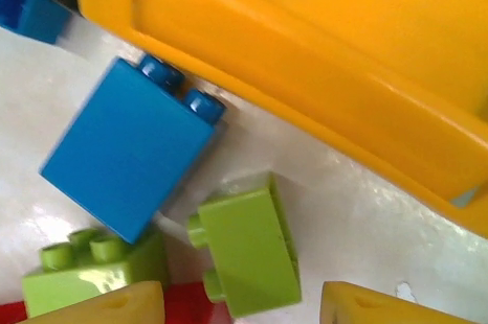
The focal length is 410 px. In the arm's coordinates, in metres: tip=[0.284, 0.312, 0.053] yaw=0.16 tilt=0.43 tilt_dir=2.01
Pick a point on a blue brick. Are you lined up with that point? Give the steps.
Blue brick: at (133, 141)
Going straight down, the gripper lands at: (248, 280)
Error right in the image ≈ -0.030 m
Error up in the image ≈ 0.036 m
Image right, in the arm's axes = (cos(yaw), sin(yaw)) = (cos(0.16), sin(0.16)) = (0.987, 0.159)
Image up, in the arm's axes = (-sin(yaw), cos(yaw)) = (-0.159, 0.987)
Move = error right × image right + error up × image up = -0.030 × (0.987, 0.159) + 0.036 × (-0.159, 0.987) = (-0.035, 0.031) m
New position = tip + move = (0.284, 0.312) + (-0.035, 0.031) = (0.249, 0.343) m
Length of the move = √((-0.035)² + 0.031²) = 0.047 m
Lined up (within 0.02 m)? 0.047 ≥ 0.02, so no
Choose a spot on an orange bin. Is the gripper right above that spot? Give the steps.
Orange bin: at (397, 22)
Going straight down, the gripper lands at: (248, 280)
Error right in the image ≈ 0.043 m
Error up in the image ≈ 0.072 m
Image right, in the arm's axes = (cos(yaw), sin(yaw)) = (cos(0.16), sin(0.16)) = (0.987, 0.159)
Image up, in the arm's axes = (-sin(yaw), cos(yaw)) = (-0.159, 0.987)
Move = error right × image right + error up × image up = 0.043 × (0.987, 0.159) + 0.072 × (-0.159, 0.987) = (0.031, 0.078) m
New position = tip + move = (0.284, 0.312) + (0.031, 0.078) = (0.315, 0.390) m
Length of the move = √(0.031² + 0.078²) = 0.084 m
Lined up (within 0.02 m)? 0.084 ≥ 0.02, so no
